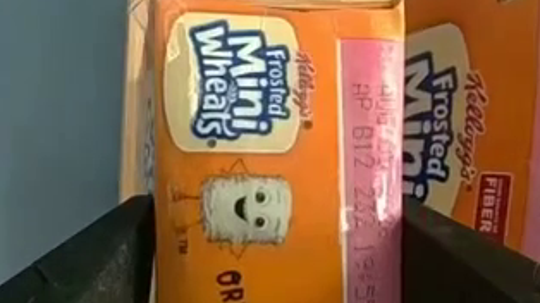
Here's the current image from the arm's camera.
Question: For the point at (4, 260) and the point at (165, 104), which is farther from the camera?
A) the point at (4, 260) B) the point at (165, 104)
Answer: A) the point at (4, 260)

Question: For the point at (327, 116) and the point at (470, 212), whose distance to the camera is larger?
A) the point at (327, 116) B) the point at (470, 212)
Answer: B) the point at (470, 212)

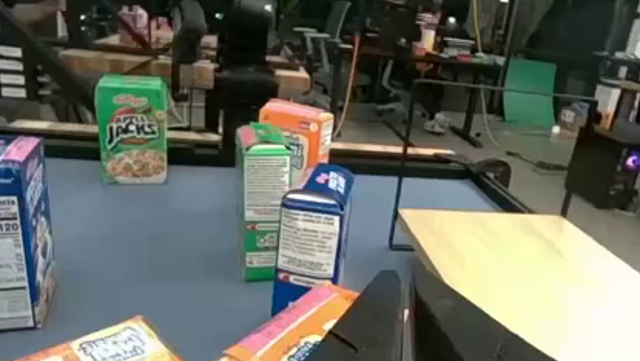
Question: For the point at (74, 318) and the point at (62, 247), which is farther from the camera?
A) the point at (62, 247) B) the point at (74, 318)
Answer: A) the point at (62, 247)

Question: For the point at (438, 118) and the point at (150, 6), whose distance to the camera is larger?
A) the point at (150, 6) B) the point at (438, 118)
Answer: B) the point at (438, 118)

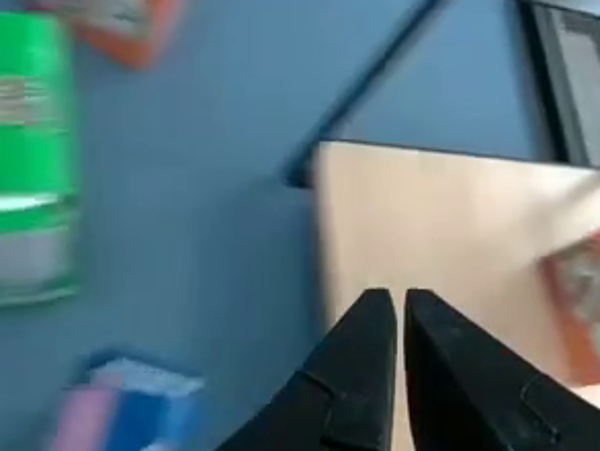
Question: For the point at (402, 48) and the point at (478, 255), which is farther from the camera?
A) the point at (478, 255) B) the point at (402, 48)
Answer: A) the point at (478, 255)

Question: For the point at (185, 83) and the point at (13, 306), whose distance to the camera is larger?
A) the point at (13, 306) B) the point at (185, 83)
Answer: B) the point at (185, 83)

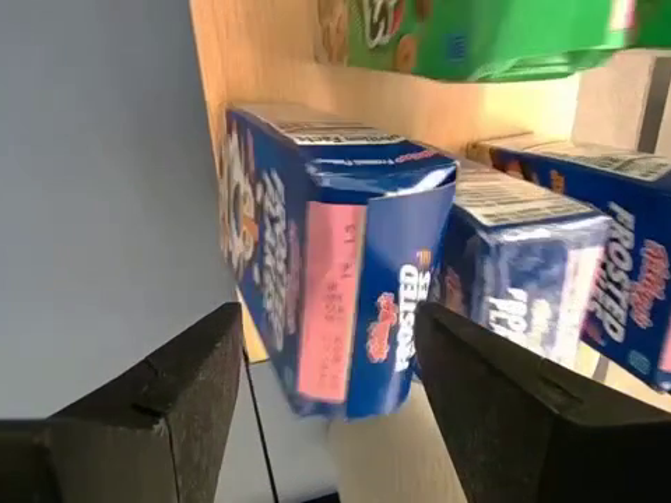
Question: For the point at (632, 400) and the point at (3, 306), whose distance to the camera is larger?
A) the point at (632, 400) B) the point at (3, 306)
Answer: B) the point at (3, 306)

